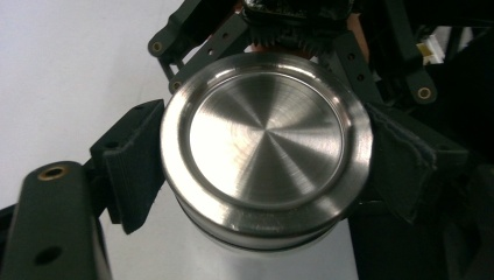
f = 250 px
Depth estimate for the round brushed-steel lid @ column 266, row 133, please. roughly 8.5 cm
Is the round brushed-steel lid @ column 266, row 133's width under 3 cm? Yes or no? no
